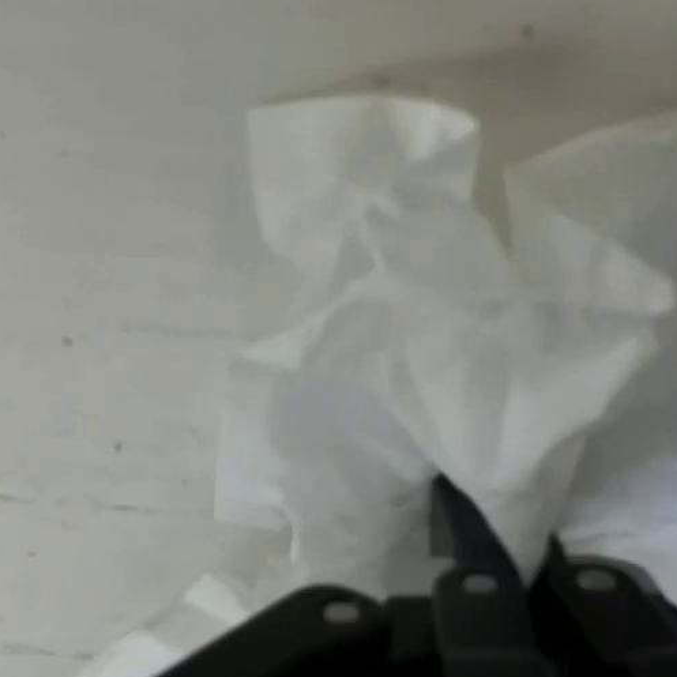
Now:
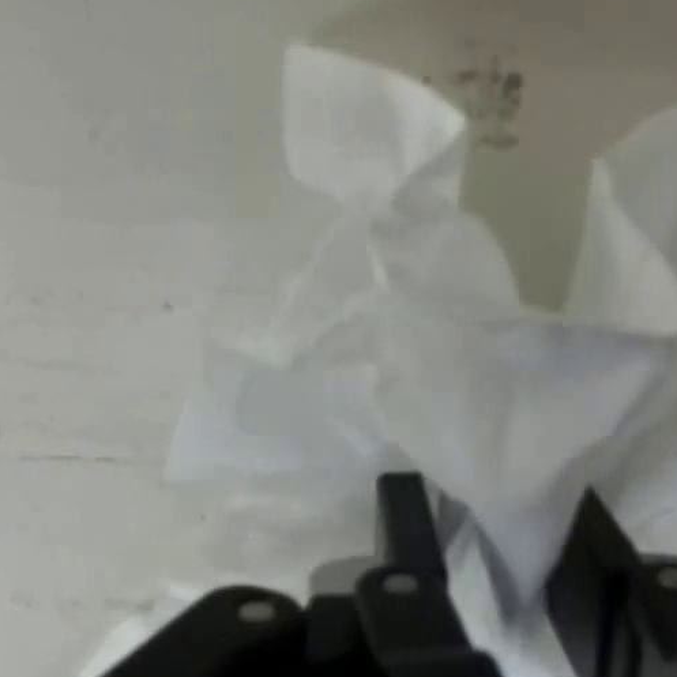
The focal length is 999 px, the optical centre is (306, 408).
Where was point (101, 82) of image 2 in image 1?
out of view
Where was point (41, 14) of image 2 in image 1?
out of view
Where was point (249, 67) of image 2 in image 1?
[156, 96]
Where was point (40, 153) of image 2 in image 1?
out of view
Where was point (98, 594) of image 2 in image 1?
out of view
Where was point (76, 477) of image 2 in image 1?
out of view
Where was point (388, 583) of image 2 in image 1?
on the gripper
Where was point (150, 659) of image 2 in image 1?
on the gripper
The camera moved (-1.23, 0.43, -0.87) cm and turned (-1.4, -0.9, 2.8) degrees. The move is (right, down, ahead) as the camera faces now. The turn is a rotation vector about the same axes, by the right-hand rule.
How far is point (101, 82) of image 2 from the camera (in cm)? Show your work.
In image 1: out of view, so can't triangulate
Depth ≈ 14.8 cm
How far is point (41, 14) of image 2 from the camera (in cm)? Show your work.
In image 1: out of view, so can't triangulate
Depth ≈ 14.2 cm
